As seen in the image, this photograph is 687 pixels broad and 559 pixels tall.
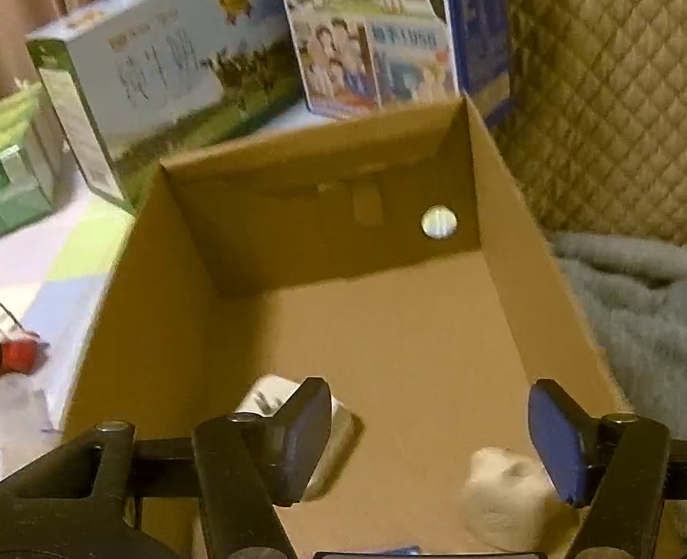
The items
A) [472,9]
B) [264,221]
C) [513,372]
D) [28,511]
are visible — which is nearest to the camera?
[28,511]

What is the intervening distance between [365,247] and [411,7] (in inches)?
9.03

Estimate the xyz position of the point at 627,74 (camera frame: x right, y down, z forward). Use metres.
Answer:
(0.320, -0.235, 0.592)

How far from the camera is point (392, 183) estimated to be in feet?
1.305

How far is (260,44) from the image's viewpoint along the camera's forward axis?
63.4 centimetres

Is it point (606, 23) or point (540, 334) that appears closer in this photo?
point (540, 334)

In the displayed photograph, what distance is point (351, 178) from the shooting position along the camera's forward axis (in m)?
0.392

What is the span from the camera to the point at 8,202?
2.003ft

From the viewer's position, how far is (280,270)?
1.455ft

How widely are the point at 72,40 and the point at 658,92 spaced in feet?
2.075

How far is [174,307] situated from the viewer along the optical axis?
1.217ft

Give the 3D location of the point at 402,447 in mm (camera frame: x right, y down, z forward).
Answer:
(32, 98, 333)

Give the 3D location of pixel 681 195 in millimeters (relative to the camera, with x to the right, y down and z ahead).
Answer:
(433, -106, 667)

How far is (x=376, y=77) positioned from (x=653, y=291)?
425 millimetres

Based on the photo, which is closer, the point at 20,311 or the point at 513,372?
the point at 513,372

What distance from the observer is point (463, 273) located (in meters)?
0.425

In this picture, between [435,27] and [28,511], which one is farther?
[435,27]

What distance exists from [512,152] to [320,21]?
0.263 metres

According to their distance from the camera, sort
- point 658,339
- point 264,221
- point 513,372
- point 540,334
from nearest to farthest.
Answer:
point 540,334, point 513,372, point 264,221, point 658,339

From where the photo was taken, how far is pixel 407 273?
438 mm

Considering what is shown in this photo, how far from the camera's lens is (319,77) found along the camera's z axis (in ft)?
2.067

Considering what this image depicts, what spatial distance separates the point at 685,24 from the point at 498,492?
57.4 cm

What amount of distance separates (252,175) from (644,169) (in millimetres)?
514
